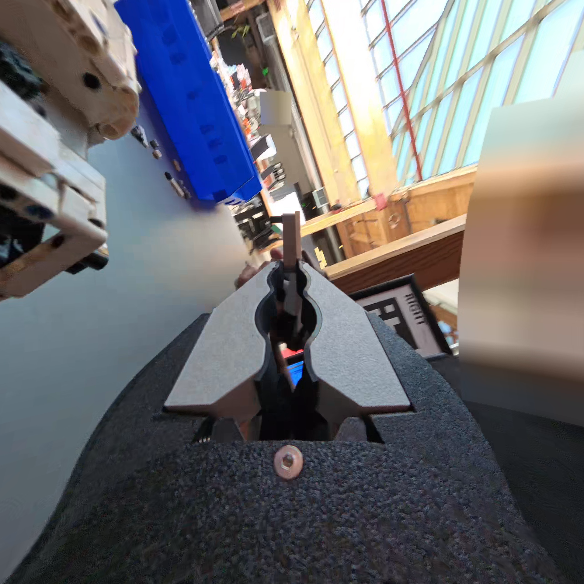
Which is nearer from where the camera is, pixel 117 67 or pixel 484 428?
pixel 117 67

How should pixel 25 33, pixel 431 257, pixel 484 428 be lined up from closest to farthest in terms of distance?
pixel 25 33 → pixel 484 428 → pixel 431 257

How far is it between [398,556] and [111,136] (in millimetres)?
162

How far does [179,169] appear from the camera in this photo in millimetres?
368

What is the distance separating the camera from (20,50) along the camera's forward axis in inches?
3.09

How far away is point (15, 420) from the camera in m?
0.096

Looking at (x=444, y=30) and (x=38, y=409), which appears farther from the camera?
(x=444, y=30)

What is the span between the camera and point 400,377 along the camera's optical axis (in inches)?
2.81

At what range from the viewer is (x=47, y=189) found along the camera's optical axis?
0.071 meters

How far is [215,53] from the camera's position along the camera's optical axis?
317.8 cm

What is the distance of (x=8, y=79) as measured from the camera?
0.066m

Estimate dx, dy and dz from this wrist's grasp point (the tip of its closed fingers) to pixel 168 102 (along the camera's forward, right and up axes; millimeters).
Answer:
(218, -187, 273)

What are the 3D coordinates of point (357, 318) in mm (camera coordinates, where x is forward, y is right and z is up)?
(94, 25, -10)

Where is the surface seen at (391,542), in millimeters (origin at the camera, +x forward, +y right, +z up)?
(40, 16, -41)

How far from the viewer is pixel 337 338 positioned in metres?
0.085

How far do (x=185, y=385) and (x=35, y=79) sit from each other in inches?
3.89

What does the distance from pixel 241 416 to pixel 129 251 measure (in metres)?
0.186

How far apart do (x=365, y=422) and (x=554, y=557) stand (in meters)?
0.235

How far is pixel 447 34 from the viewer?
4.836m

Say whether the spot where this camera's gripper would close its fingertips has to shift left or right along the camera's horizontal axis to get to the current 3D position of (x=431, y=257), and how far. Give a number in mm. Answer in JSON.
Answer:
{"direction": "right", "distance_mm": 474}

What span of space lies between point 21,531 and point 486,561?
0.464 ft

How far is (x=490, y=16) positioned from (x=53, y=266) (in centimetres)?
718.8

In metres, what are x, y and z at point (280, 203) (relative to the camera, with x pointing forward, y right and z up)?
(4.180, -0.195, 1.507)

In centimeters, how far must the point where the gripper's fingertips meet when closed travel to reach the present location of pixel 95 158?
19.0

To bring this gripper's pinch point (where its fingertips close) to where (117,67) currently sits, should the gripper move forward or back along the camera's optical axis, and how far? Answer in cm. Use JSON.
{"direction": "back", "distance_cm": 6.2}

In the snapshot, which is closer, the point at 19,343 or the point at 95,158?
the point at 19,343

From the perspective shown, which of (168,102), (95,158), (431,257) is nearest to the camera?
(95,158)
